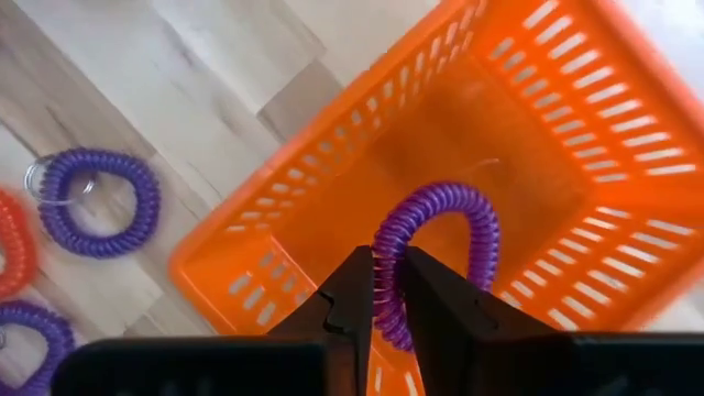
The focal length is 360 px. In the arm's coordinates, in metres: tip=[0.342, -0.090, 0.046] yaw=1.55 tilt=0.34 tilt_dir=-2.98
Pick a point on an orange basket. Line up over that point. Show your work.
Orange basket: at (517, 122)
Going straight down, the gripper lands at: (392, 258)
Error right in the image ~ 0.057 m
Error up in the image ~ 0.051 m
Image right, in the arm's axes = (cos(yaw), sin(yaw)) = (cos(1.55), sin(1.55)) = (0.021, 1.000)
Image up, in the arm's axes = (-sin(yaw), cos(yaw)) = (-1.000, 0.021)
Move = error right * image right + error up * image up = 0.057 * (0.021, 1.000) + 0.051 * (-1.000, 0.021) = (-0.050, 0.058) m
Goal = tip + move = (0.342, -0.090) + (-0.050, 0.058) = (0.292, -0.032) m
Distance to move = sqrt((-0.050)**2 + 0.058**2) = 0.077 m
Lined up to begin with (within 0.02 m)? 0.077 >= 0.02, so no
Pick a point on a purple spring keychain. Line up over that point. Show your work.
Purple spring keychain: at (435, 235)
Going straight down, the gripper lands at: (392, 258)
Error right in the image ~ 0.021 m
Error up in the image ~ -0.001 m
Image right, in the arm's axes = (cos(yaw), sin(yaw)) = (cos(1.55), sin(1.55)) = (0.021, 1.000)
Image up, in the arm's axes = (-sin(yaw), cos(yaw)) = (-1.000, 0.021)
Move = error right * image right + error up * image up = 0.021 * (0.021, 1.000) + (-0.001) * (-1.000, 0.021) = (0.001, 0.021) m
Goal = tip + move = (0.342, -0.090) + (0.001, 0.021) = (0.343, -0.069) m
Distance to move = sqrt(0.001**2 + 0.021**2) = 0.021 m
Lined up to begin with (within 0.02 m)? 0.021 >= 0.02, so no
